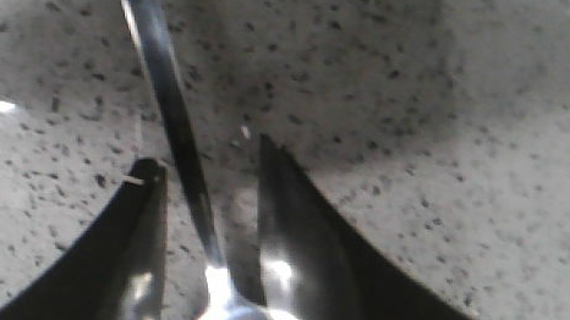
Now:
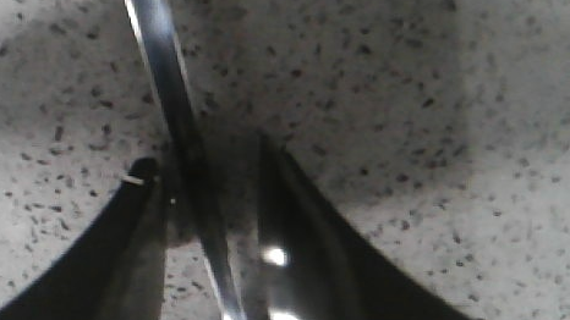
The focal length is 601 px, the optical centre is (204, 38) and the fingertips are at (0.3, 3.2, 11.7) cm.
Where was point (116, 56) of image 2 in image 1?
[107, 32]
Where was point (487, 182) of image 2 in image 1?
[450, 149]
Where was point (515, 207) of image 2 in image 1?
[477, 172]
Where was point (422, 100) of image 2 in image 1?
[388, 72]
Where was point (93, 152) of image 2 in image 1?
[87, 122]
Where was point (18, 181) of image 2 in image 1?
[18, 150]
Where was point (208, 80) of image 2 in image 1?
[192, 53]
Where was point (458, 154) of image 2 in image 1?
[422, 122]
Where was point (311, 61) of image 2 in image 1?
[286, 36]
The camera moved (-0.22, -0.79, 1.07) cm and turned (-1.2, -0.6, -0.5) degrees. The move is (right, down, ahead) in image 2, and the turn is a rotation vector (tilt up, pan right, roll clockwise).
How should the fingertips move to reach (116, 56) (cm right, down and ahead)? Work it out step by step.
Match in image 1: (107, 32)
Lens distortion: small
Without the rotation = (107, 32) rotated by (1.2, 0.6, 0.5) degrees = (114, 19)
Parallax in y = 19 - 56 = -37 px
Pixels from centre = 19 - 38 = -19 px
Depth = (focal length × move down - pixels from centre × move ahead) / parallax = (601 × (-0.79) - (-19) × 1.07) / (-37) = (-474.79 - (-20.33)) / (-37) = -454.46 / (-37) = 12.3 cm
Right of the camera = (x - centre x) × depth / focal length = (116 - 204) × 12.3 / 601 = -1.8 cm
Down from the camera = (y - centre y) × depth / focal length = (56 - 38) × 12.3 / 601 = 0.4 cm
From the fingertips = (right, down, depth) - fingertips = (-1.8, 0.4, 12.3) - (0.3, 3.2, 11.7) = (-2.1, -2.8, 0.6) cm
Between the fingers? no
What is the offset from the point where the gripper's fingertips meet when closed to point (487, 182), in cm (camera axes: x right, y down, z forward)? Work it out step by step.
Match in image 1: (450, 149)
Lens distortion: small
Without the rotation = (450, 149) rotated by (1.2, 0.6, 0.5) degrees = (456, 139)
Parallax in y = 139 - 182 = -43 px
Pixels from centre = 139 - 38 = 101 px
Depth = (focal length × move down - pixels from centre × move ahead) / parallax = (601 × (-0.79) - 101 × 1.07) / (-43) = (-474.79 - 108.07) / (-43) = -582.86 / (-43) = 13.6 cm
Right of the camera = (x - centre x) × depth / focal length = (487 - 204) × 13.6 / 601 = 6.4 cm
Down from the camera = (y - centre y) × depth / focal length = (182 - 38) × 13.6 / 601 = 3.3 cm
From the fingertips = (right, down, depth) - fingertips = (6.4, 3.3, 13.6) - (0.3, 3.2, 11.7) = (6.1, 0.1, 1.9) cm
Between the fingers? no
